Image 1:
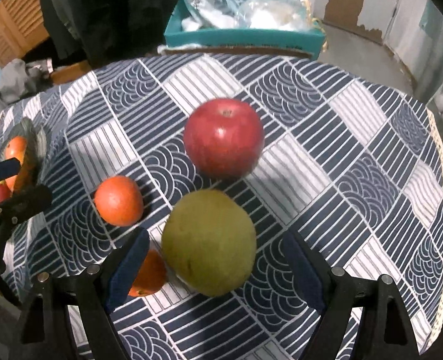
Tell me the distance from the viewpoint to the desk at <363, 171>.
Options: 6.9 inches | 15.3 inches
6.9 inches
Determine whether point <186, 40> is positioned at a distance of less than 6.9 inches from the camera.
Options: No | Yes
No
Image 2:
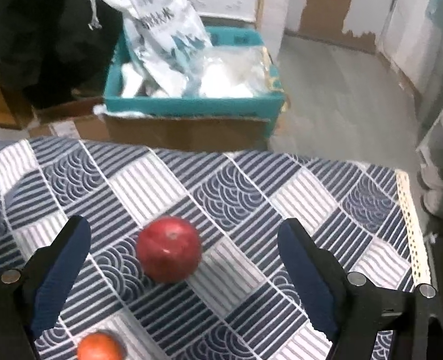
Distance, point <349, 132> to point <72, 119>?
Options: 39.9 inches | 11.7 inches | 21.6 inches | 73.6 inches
39.9 inches
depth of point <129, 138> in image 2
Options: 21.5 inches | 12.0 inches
21.5 inches
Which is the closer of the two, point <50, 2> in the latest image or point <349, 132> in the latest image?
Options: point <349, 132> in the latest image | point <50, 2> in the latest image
point <50, 2> in the latest image
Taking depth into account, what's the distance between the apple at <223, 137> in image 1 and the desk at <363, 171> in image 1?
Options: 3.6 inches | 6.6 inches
6.6 inches
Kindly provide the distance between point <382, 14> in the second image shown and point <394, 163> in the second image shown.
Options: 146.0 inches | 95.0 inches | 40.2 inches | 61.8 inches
40.2 inches
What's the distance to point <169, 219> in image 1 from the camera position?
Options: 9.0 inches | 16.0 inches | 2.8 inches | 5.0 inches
5.0 inches
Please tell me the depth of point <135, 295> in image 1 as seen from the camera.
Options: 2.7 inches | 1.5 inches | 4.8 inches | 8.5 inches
4.8 inches
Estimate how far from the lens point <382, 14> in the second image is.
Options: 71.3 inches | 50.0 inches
50.0 inches
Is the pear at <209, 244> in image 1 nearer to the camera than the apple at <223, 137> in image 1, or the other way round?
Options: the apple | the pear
the pear
